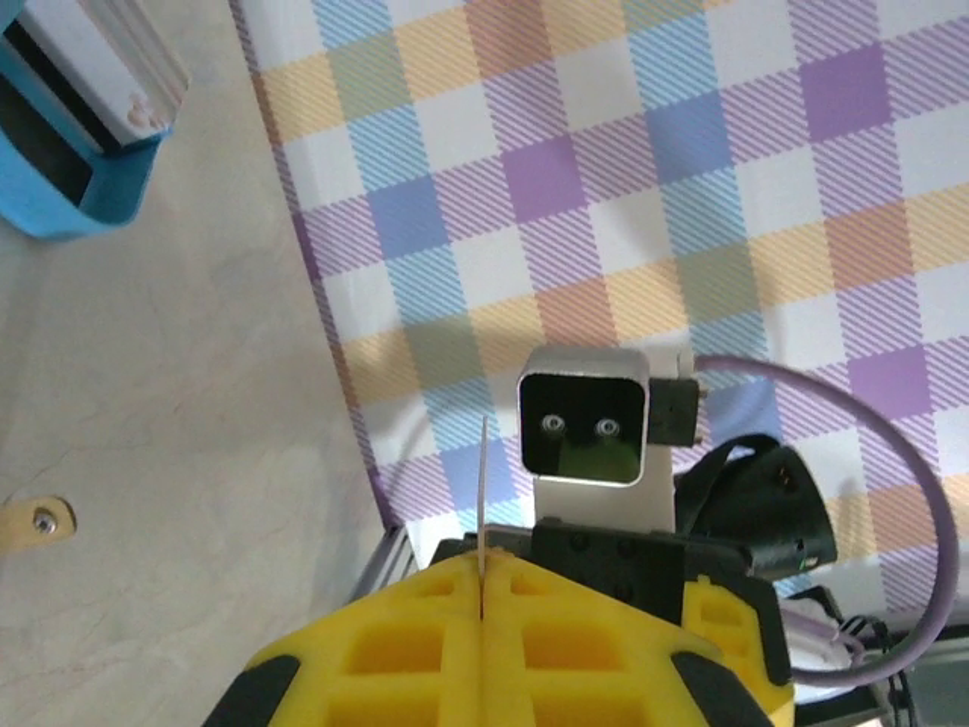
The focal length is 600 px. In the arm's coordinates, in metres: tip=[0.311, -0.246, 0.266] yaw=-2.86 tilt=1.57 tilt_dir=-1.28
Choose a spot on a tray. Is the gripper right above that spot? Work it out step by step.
Tray: at (68, 144)
Where the gripper would land: left of the image
Gap right in the image ≈ -0.113 m (as if seen from straight overhead; perspective puts the point's pixel right of the landing spot)
Gap up in the image ≈ 0.318 m
Image right, in the arm's axes = (cos(yaw), sin(yaw)) = (cos(-2.86), sin(-2.86)) = (-0.961, -0.278)
Image up, in the arm's axes = (-sin(yaw), cos(yaw)) = (0.278, -0.961)
Move = gap right × image right + gap up × image up = -0.113 × (-0.961, -0.278) + 0.318 × (0.278, -0.961) = (0.197, -0.274) m
Target = tip + move = (0.311, -0.246) + (0.197, -0.274) = (0.508, -0.520) m
Length of the move = √(0.197² + (-0.274)²) = 0.337 m
Lined up (within 0.02 m)? 0.337 ≥ 0.02, so no
